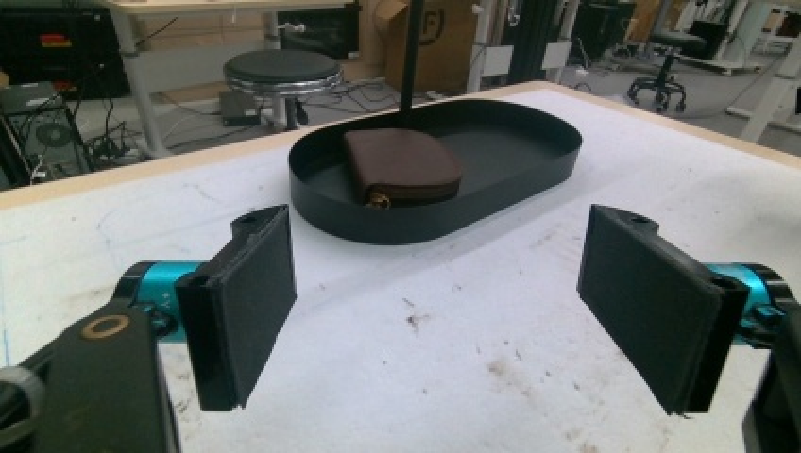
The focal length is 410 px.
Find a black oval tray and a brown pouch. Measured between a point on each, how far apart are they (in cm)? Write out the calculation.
Black oval tray: pixel (516, 146), depth: about 44.5 cm
Brown pouch: pixel (407, 168), depth: about 30.7 cm
Difference across the image: about 13.0 cm
Depth difference = 44.5 - 30.7 = 13.8 cm
Distance = sqrt(difference across the image^2 + depth difference^2) = sqrt(13.0^2 + 13.8^2) = 19.0 cm
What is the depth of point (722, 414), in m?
0.189
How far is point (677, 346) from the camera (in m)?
0.075
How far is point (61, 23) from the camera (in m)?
1.953
